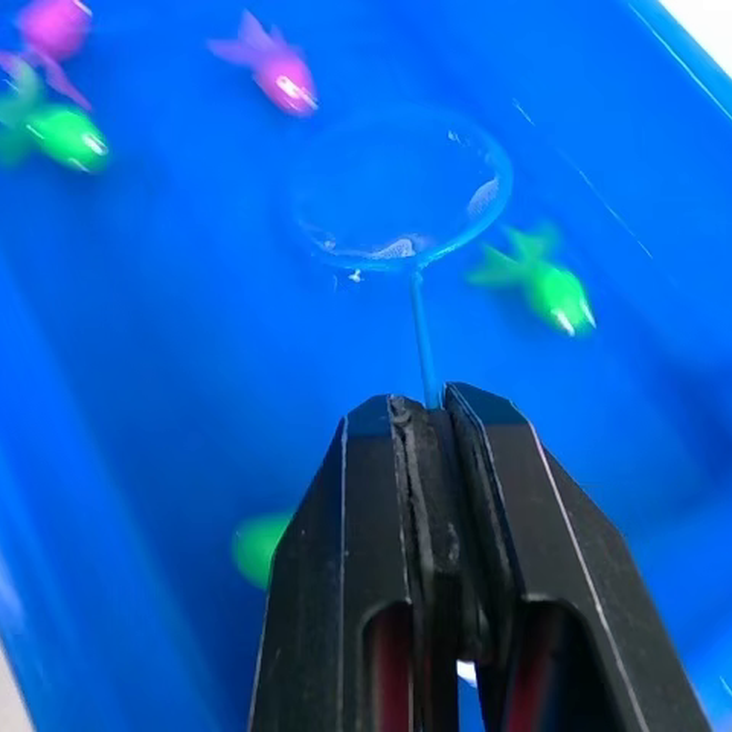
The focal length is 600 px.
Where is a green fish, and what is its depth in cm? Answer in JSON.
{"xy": [60, 130], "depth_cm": 16.9}
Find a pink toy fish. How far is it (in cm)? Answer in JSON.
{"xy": [278, 64], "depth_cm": 19.3}
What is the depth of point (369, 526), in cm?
6.1
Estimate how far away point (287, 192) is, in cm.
18.6
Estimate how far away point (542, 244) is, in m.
0.19
